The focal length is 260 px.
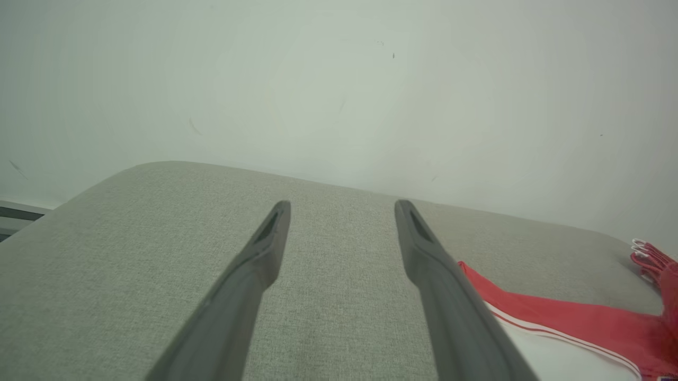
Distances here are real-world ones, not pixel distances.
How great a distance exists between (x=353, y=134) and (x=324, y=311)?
44.4 centimetres

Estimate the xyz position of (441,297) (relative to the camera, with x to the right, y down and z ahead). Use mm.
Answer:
(29, 27, 72)

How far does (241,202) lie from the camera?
36.5 centimetres

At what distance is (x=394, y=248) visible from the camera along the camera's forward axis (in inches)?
12.98

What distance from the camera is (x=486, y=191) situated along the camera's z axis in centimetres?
67.6

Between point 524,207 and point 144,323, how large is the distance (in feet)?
2.744

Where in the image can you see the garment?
[556, 312]

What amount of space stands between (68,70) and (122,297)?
59.5 cm

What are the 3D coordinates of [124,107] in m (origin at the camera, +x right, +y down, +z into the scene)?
(-0.467, -0.206, 0.547)

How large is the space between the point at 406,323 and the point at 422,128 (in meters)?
0.472

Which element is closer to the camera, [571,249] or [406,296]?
[406,296]

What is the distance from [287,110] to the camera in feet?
1.859

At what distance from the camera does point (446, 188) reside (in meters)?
0.667

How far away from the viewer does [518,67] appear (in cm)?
53.9

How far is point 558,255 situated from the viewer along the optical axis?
413mm

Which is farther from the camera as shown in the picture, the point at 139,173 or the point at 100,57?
the point at 100,57

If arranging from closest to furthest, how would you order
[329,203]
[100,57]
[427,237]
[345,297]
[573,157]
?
[427,237] → [345,297] → [329,203] → [100,57] → [573,157]

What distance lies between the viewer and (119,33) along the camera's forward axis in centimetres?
48.1
